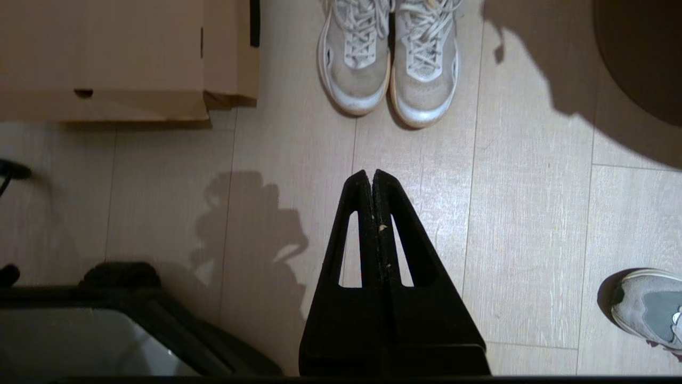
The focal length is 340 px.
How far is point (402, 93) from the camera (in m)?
0.535
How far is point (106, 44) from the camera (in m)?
0.457
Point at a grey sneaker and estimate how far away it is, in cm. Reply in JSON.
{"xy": [647, 296], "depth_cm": 52.9}
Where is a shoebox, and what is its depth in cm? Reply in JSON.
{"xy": [134, 60], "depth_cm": 45.8}
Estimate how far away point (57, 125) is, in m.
0.588
